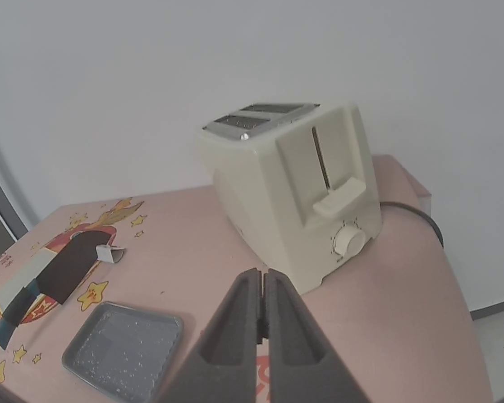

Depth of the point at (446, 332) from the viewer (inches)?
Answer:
About 5.6 inches.
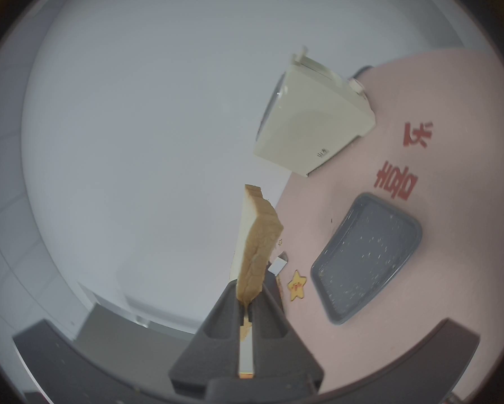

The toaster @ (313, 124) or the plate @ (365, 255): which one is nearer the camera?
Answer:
The plate.
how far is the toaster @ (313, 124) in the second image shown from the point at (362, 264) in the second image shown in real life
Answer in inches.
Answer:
About 8.6 inches.
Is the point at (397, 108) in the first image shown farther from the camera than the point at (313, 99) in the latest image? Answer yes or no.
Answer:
Yes.
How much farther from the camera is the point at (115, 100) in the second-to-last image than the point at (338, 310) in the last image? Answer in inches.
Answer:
12.3 inches.
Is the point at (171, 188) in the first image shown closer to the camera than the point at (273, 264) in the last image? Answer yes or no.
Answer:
No.
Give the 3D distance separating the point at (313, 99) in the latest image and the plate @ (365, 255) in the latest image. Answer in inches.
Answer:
About 8.7 inches.
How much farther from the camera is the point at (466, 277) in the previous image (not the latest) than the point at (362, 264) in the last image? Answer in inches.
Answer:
13.4 inches.
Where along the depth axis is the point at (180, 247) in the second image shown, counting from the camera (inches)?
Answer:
About 23.0 inches.
